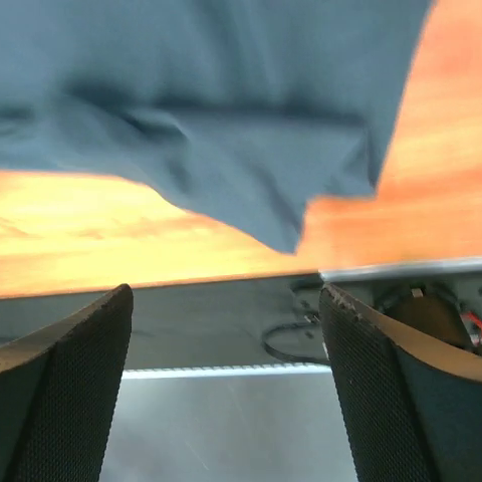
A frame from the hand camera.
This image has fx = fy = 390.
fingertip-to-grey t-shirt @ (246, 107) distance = 15.3 centimetres.
